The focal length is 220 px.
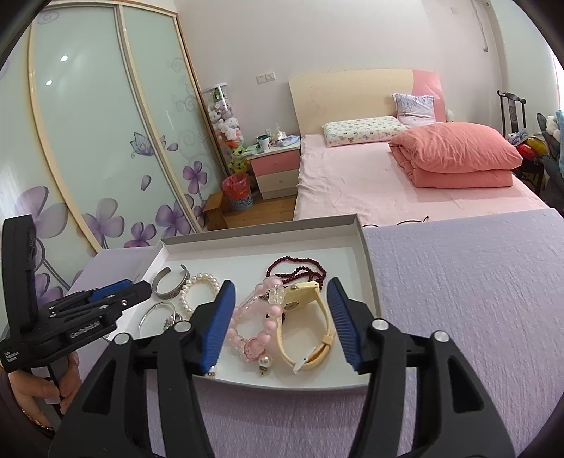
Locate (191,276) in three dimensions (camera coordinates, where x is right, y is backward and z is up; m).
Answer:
(-0.132, -0.295, -0.071)

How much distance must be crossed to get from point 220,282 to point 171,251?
0.453 ft

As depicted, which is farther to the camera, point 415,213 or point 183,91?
point 183,91

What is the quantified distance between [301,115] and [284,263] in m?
1.843

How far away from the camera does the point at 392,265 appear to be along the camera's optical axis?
229mm

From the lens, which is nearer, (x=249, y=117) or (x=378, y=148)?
(x=378, y=148)

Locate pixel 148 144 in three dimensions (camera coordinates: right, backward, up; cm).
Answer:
(-91.6, -121.5, 57.9)

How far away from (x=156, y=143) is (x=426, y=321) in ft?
5.415

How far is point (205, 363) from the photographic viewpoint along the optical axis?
6.3 cm

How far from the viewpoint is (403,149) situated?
3.475 feet

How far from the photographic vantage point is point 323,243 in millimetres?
284

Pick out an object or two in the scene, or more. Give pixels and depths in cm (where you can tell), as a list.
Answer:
- yellow watch (307, 317): 20.4 cm
- purple tabletop (476, 299)
- pink bead bracelet (254, 324)

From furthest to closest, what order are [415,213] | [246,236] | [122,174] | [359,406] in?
[122,174] → [415,213] → [246,236] → [359,406]

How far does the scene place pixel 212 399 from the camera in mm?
148

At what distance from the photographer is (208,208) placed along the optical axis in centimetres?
174.9

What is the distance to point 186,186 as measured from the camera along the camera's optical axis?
160.1 centimetres

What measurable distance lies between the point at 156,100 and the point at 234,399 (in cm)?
180.2

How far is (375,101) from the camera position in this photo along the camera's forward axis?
157.2 centimetres
